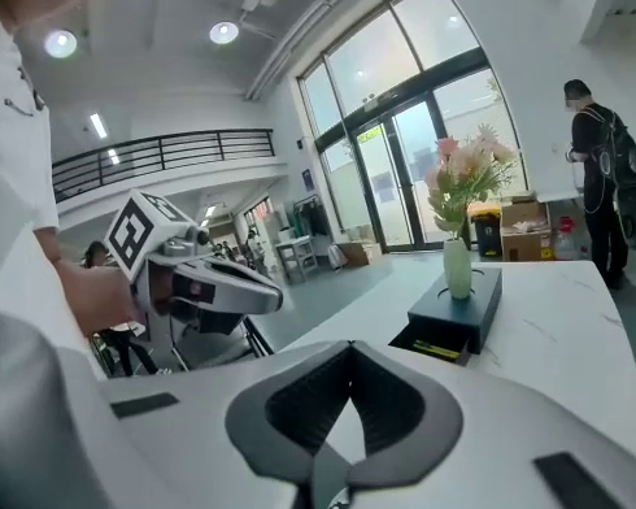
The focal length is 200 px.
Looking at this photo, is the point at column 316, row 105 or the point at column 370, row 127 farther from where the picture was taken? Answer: point at column 316, row 105
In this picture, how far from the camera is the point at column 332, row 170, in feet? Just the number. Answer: 13.0
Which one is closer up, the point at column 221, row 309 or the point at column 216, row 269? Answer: point at column 221, row 309
